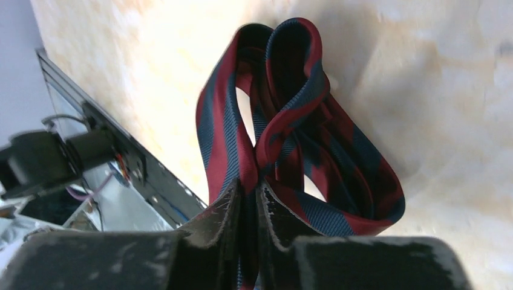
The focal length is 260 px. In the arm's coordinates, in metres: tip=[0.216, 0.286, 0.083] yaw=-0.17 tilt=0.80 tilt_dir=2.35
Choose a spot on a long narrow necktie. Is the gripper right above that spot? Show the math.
Long narrow necktie: pixel (312, 143)
Where the gripper would land: (309, 144)
Error right in the image ≈ 0.015 m
Error up in the image ≈ 0.014 m
Image right, in the arm's axes = (cos(yaw), sin(yaw)) = (cos(-0.17), sin(-0.17)) = (0.986, -0.169)
Image up, in the arm's axes = (-sin(yaw), cos(yaw)) = (0.169, 0.986)
Move = error right * image right + error up * image up = 0.015 * (0.986, -0.169) + 0.014 * (0.169, 0.986) = (0.017, 0.011) m
Goal = tip + move = (0.216, 0.286) + (0.017, 0.011) = (0.233, 0.297) m
Length of the move = sqrt(0.017^2 + 0.011^2) = 0.02025 m
Lined up (within 0.02 m)? 0.02025 >= 0.02, so no
